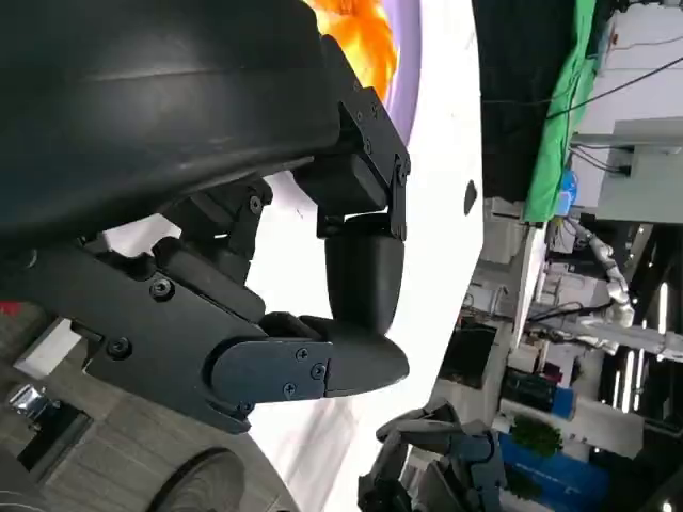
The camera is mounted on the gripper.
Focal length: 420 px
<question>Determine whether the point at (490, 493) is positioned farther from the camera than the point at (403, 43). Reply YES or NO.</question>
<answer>NO</answer>
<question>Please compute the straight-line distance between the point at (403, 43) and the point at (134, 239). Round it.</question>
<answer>about 23cm</answer>
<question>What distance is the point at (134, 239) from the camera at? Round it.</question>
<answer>about 17cm</answer>
